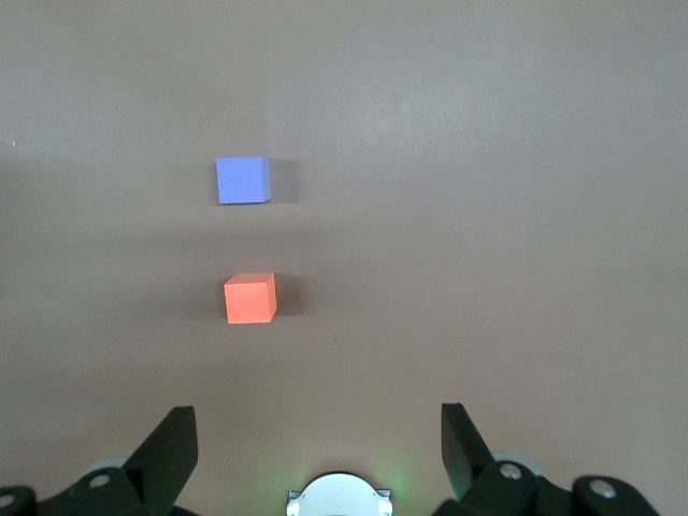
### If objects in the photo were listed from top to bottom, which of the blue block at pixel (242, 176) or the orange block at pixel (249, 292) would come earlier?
The blue block.

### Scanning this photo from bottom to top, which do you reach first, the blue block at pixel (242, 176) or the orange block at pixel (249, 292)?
The orange block.

